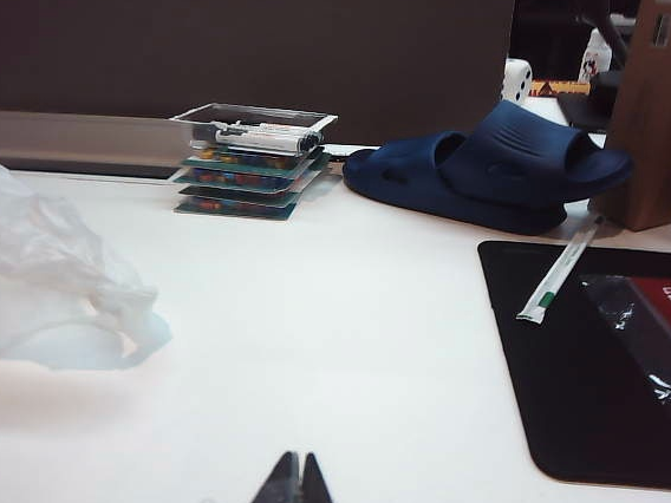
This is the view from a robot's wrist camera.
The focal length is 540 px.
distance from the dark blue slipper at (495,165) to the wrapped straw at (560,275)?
About 13.9 cm
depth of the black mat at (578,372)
About 35.8 cm
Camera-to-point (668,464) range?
About 29.1 cm
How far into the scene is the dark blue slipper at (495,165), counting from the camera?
About 54.3 cm
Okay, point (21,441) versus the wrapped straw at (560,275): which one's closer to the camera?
Point (21,441)
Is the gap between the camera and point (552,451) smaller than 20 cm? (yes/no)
No
